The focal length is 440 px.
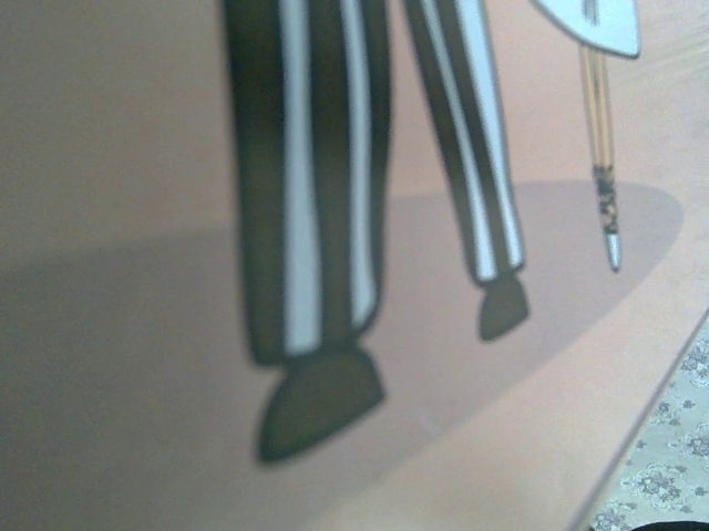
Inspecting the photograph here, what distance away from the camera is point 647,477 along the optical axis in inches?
22.34

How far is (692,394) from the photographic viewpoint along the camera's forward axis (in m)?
0.564
